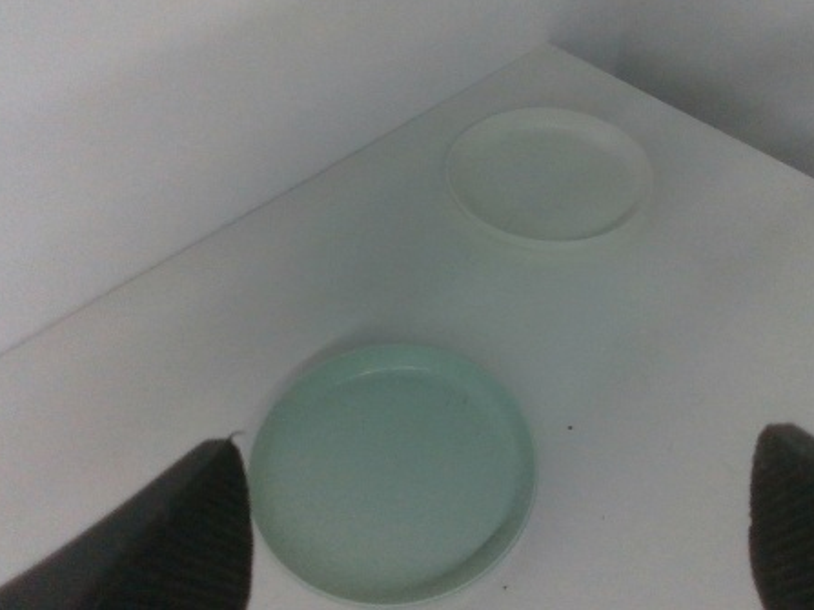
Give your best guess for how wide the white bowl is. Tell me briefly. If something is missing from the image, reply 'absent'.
Close to 18.8 centimetres.
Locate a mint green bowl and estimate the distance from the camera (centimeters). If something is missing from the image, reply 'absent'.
[390, 470], 57.1 centimetres
